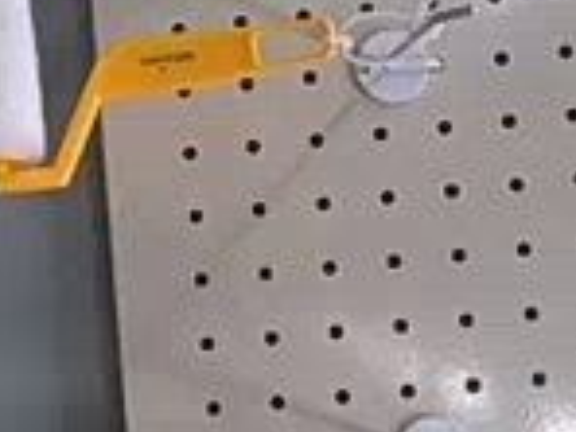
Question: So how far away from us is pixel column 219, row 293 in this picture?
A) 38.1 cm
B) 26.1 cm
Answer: A) 38.1 cm

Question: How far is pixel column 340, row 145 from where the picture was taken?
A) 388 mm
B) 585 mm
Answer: A) 388 mm

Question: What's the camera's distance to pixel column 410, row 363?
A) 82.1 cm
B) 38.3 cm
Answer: B) 38.3 cm

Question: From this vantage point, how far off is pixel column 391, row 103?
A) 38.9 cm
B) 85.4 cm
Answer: A) 38.9 cm

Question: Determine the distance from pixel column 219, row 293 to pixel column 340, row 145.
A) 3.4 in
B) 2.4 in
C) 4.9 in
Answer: A) 3.4 in

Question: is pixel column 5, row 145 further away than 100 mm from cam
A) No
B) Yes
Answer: B) Yes

